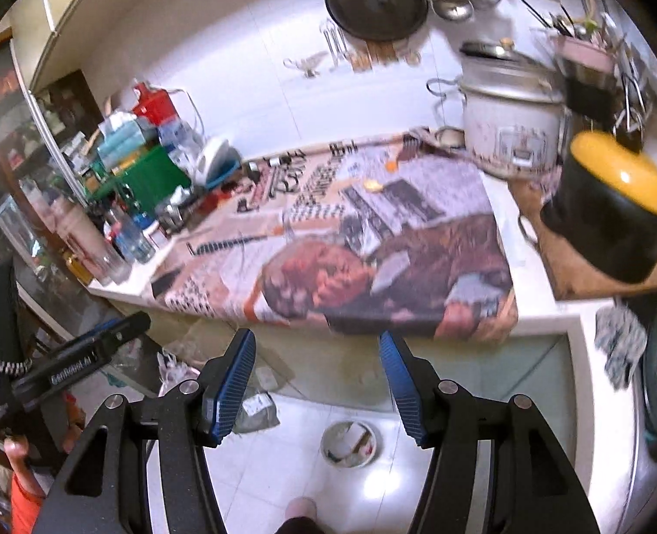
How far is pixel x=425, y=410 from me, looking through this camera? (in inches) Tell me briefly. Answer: The estimated depth of pixel x=425, y=410 from the camera is 2.8 in.
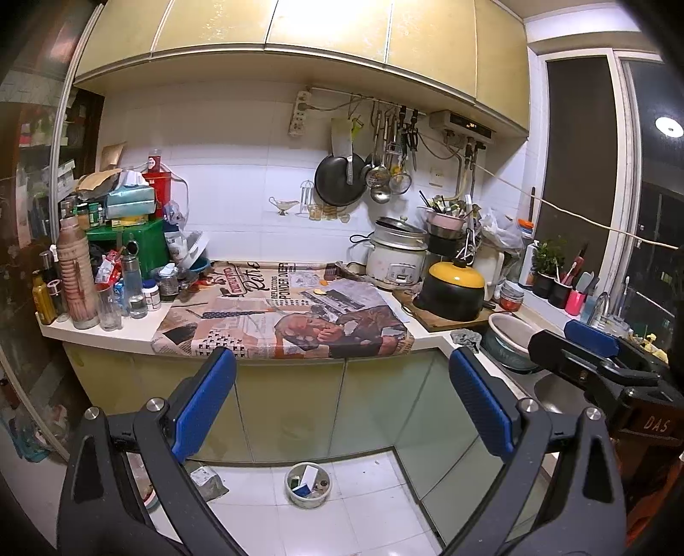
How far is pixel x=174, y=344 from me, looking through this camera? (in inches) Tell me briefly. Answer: The estimated depth of pixel x=174, y=344 from the camera is 22.0 in.
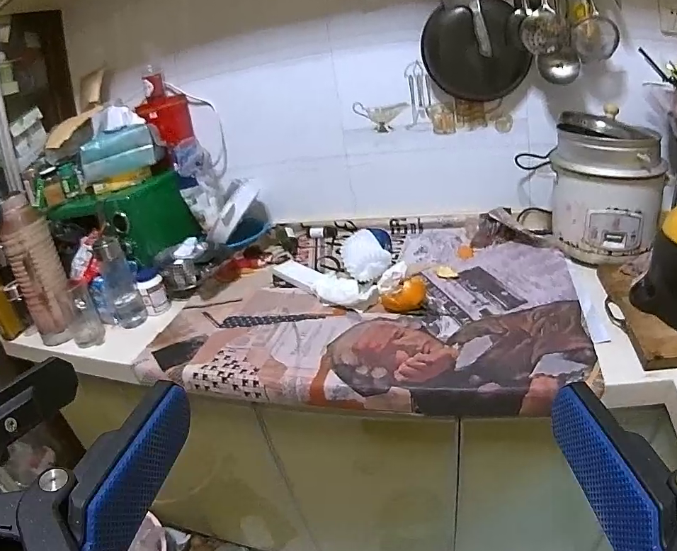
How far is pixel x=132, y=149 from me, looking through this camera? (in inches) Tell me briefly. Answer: The estimated depth of pixel x=132, y=149 from the camera is 34.9 in.
